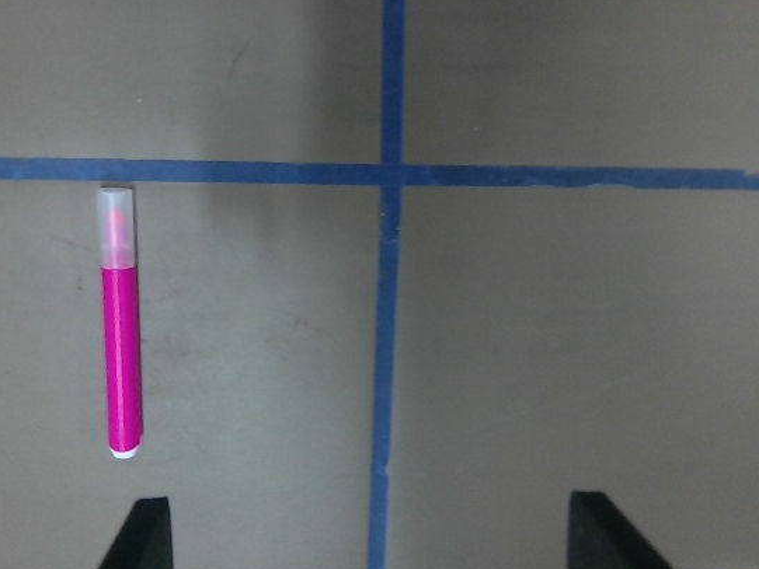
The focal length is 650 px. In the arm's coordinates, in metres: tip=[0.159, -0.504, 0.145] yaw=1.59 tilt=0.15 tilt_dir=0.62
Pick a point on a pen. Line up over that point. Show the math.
Pen: pixel (112, 199)
Spot straight below the gripper: (314, 314)
Gap right in the picture ≈ -0.090 m
Gap up in the picture ≈ 0.061 m
Picture right, in the arm's axes = (cos(yaw), sin(yaw)) = (cos(1.59), sin(1.59)) = (-0.019, 1.000)
Picture up, in the arm's axes = (-sin(yaw), cos(yaw)) = (-1.000, -0.019)
Move = gap right * picture right + gap up * picture up = -0.090 * (-0.019, 1.000) + 0.061 * (-1.000, -0.019) = (-0.059, -0.091) m
New position = tip + move = (0.159, -0.504) + (-0.059, -0.091) = (0.100, -0.595) m
Length of the move = sqrt((-0.059)^2 + (-0.091)^2) = 0.108 m
Lined up to begin with (within 0.02 m)? 0.108 >= 0.02, so no
